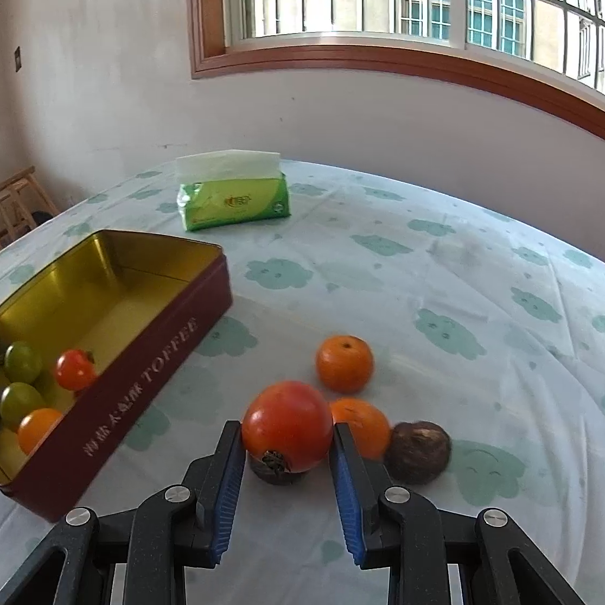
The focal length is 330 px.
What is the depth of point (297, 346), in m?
0.246
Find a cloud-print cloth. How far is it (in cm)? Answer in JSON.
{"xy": [501, 313], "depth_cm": 27.0}
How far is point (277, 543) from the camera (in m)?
0.149
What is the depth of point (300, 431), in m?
0.103
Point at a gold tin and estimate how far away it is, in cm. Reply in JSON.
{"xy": [154, 346], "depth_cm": 20.1}
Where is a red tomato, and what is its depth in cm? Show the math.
Pixel: (287, 426)
Endpoints: (247, 409), (330, 438)
Apparent size = √((330 − 247)² + (438 − 409)²) = 88 px
Physical size ≈ 2.9 cm
Distance from the camera = focal length × physical size ÷ apparent size = 330 × 2.9 ÷ 88 = 10.9 cm
